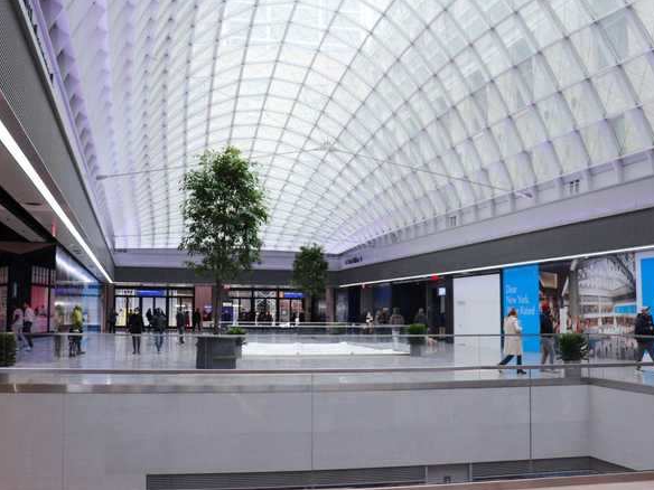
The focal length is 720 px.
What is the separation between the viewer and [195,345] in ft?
60.1

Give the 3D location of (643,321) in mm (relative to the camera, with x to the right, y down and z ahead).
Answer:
(9141, 2218, 20848)

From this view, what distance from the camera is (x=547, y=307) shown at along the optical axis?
2311cm

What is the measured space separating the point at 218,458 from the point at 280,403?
3.10 feet

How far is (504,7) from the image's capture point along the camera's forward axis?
30.9 m

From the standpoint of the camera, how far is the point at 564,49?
3003cm

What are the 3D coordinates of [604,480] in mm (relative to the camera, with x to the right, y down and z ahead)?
(2944, 2505, 7645)

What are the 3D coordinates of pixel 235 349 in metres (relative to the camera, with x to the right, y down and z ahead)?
(-2.42, 2.78, 18.98)

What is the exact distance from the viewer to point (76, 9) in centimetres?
1579

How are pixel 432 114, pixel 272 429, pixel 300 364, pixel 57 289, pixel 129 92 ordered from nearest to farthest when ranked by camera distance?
pixel 272 429, pixel 300 364, pixel 129 92, pixel 57 289, pixel 432 114

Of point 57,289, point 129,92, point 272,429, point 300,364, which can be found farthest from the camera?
point 57,289

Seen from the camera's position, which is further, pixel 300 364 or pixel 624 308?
pixel 624 308

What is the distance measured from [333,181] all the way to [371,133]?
11598 mm

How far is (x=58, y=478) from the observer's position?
24.5ft

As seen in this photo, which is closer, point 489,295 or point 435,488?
point 435,488

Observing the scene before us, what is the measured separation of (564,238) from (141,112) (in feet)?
69.1

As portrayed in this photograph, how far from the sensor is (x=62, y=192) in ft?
60.4

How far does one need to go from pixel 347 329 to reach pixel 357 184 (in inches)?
1126

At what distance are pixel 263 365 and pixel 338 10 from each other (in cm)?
2260

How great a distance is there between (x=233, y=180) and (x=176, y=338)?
29.6 feet

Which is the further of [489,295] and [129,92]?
[489,295]

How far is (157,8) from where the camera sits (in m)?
24.9

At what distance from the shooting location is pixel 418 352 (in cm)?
2062
